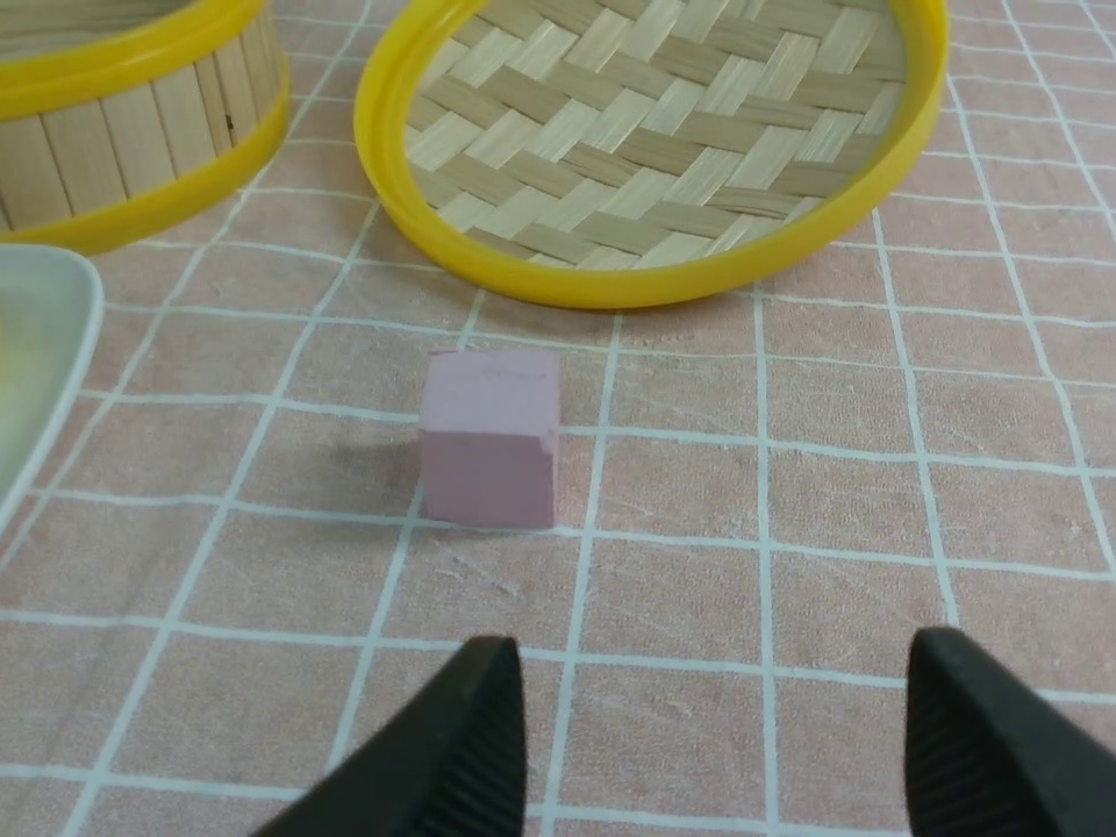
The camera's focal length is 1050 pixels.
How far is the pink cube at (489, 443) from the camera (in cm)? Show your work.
True size: about 4.7 cm
Endpoints: (489, 351), (489, 527)
Apparent size = 527 - 351 = 176 px
Depth = focal length * true size / apparent size = 1050 * 4.7 / 176 = 28.0 cm
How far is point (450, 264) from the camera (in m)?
0.366
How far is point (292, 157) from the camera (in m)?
0.422
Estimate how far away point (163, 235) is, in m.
0.377
